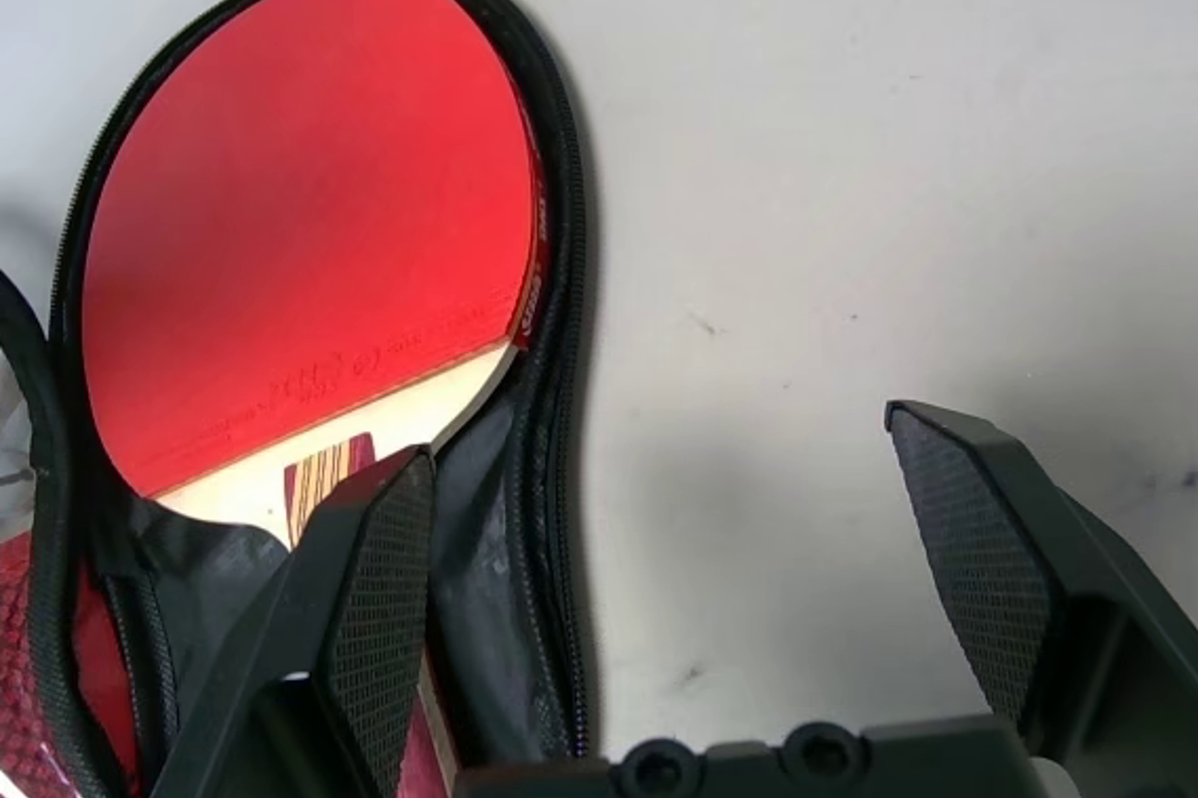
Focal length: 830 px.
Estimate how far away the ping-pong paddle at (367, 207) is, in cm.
24.1
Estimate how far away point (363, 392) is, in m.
0.211
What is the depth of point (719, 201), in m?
0.209
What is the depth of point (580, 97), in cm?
22.7
